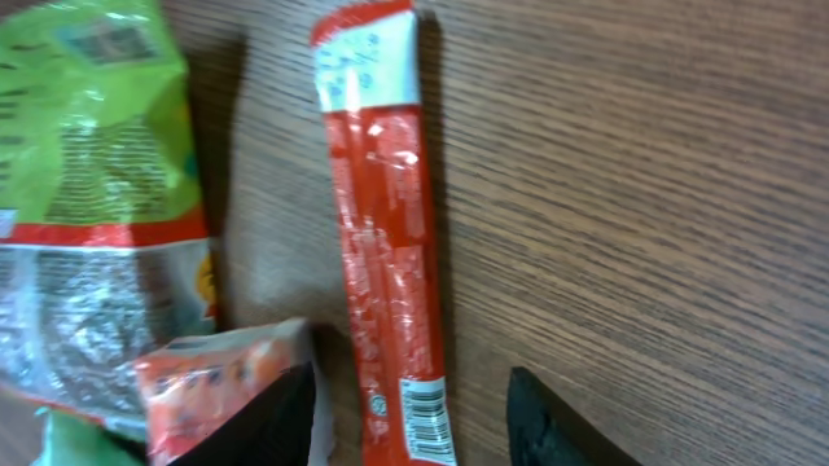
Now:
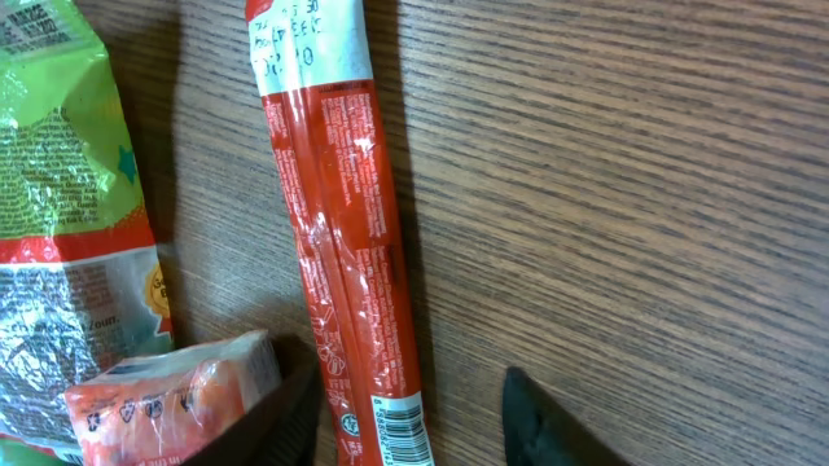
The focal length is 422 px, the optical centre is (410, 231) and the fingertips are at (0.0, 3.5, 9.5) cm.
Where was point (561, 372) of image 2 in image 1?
[569, 363]
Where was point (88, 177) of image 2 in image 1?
[159, 175]
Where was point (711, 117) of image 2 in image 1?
[705, 150]
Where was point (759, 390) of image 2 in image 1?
[740, 383]
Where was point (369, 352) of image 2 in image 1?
[401, 339]
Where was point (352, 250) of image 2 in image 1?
[392, 248]
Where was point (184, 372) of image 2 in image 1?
[240, 348]
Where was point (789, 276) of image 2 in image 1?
[766, 285]
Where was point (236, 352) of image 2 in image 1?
[283, 334]
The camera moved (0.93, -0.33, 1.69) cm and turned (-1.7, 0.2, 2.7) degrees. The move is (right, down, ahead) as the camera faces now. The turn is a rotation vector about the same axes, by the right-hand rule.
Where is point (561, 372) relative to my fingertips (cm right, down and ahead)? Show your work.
Same point in image 1: (569, 363)
Lens distortion: small
With the camera's turn undone = (569, 363) rotated by (1.7, -0.2, -2.7) degrees = (572, 342)
Parallax in y = 342 - 372 = -30 px
Pixels from centre = 342 - 231 = 111 px
Depth = (focal length · move down - pixels from centre · move ahead) / parallax = (422 · (-0.33) - 111 · 1.69) / (-30) = (-139.26 - 187.59) / (-30) = -326.85 / (-30) = 10.9 cm
Right of the camera = (x - centre x) · depth / focal length = (561 - 410) · 10.9 / 422 = 3.9 cm
Down from the camera = (y - centre y) · depth / focal length = (372 - 231) · 10.9 / 422 = 3.6 cm
Offset = (right, down, depth) - fingertips = (3.9, 3.6, 10.9) - (0.0, 3.5, 9.5) = (3.9, 0.1, 1.4) cm
Between the fingers? maybe
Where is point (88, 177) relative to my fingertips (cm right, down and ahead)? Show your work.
Same point in image 1: (159, 175)
Lens distortion: small
With the camera's turn undone = (159, 175) rotated by (1.7, -0.2, -2.7) degrees = (153, 174)
Parallax in x = 153 - 88 = 65 px
Pixels from centre = 153 - 410 = -257 px
Depth = (focal length · move right - pixels from centre · move ahead) / parallax = (422 · 0.93 - (-257) · 1.69) / 65 = (392.46 - (-434.33)) / 65 = 826.79 / 65 = 12.7 cm
Right of the camera = (x - centre x) · depth / focal length = (88 - 410) · 12.7 / 422 = -9.7 cm
Down from the camera = (y - centre y) · depth / focal length = (177 - 231) · 12.7 / 422 = -1.6 cm
Offset = (right, down, depth) - fingertips = (-9.7, -1.6, 12.7) - (0.0, 3.5, 9.5) = (-9.7, -5.1, 3.2) cm
Between the fingers? no
